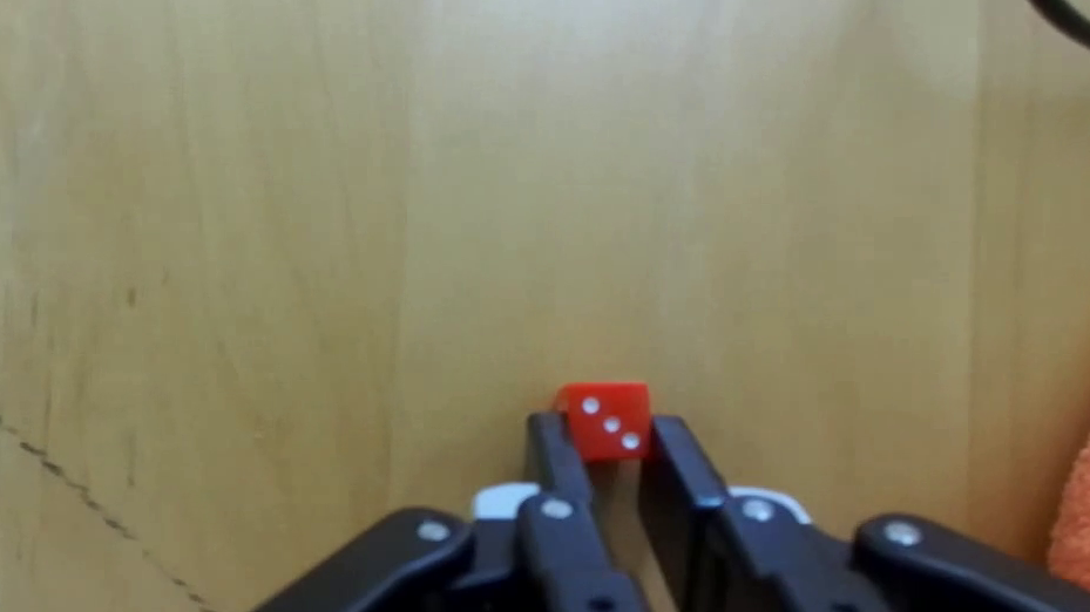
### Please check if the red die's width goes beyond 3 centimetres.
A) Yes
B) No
B) No

